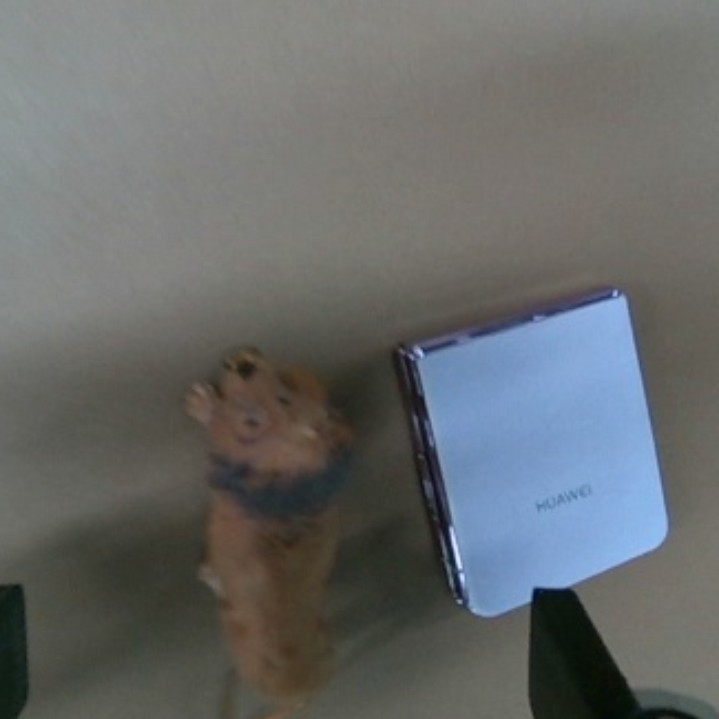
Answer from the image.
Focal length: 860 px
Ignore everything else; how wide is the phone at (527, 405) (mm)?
77
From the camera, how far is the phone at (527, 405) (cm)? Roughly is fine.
26
